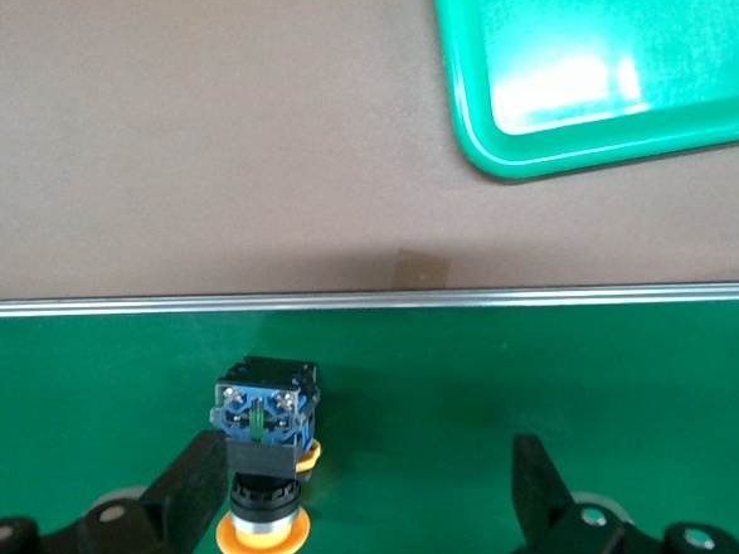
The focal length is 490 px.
Please estimate how far the green tray seen at (583, 66) lies ahead of the gripper tips along its pointing axis.
1. 0.05 m 2. 0.37 m 3. 0.19 m 4. 0.10 m
-> 4
How far left or right of the fingertips is the green tray seen at (583, 66)?
1. 0.10 m right 2. 0.10 m left
-> 1
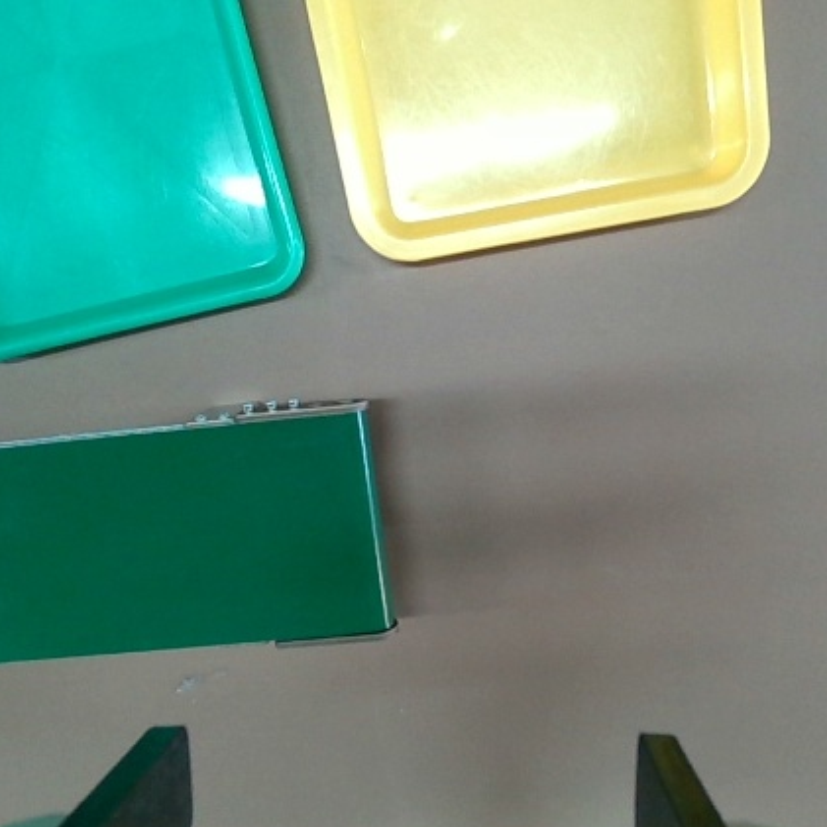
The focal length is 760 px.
Please estimate how far the yellow tray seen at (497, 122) lies ahead of the gripper tips along its pointing axis.
1. 0.66 m 2. 0.36 m
-> 2
How far left or right of the fingertips is the yellow tray?
1. 0.03 m left 2. 0.03 m right
-> 2
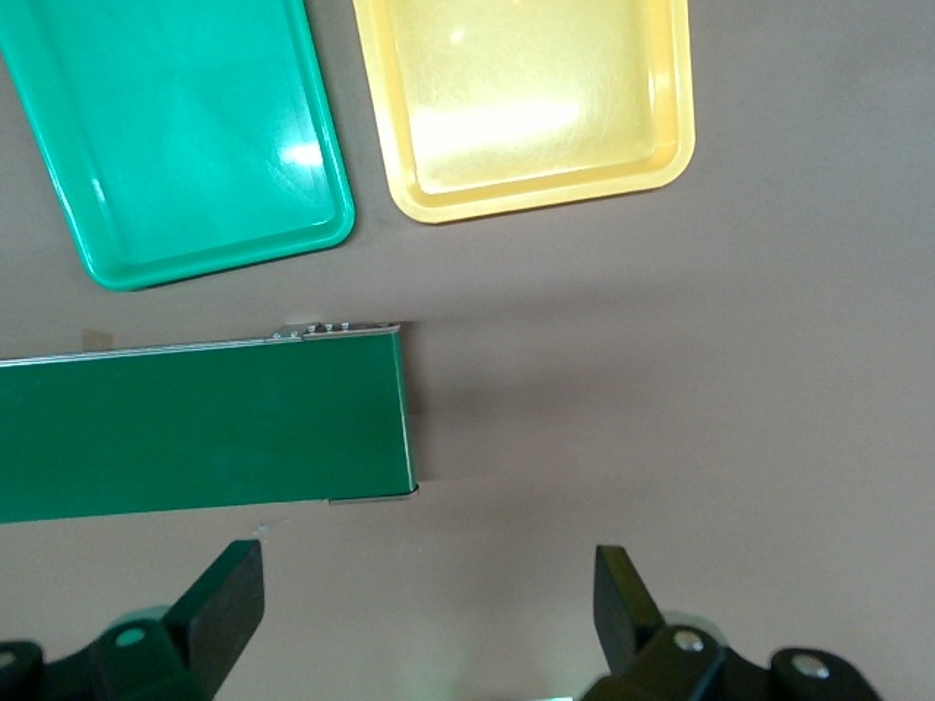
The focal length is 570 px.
Please estimate how far the yellow tray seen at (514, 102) lies ahead of the gripper tips along its pointing axis.
1. 0.36 m 2. 0.25 m
-> 1
How far left or right of the fingertips is the yellow tray?
1. 0.05 m right 2. 0.05 m left
-> 1
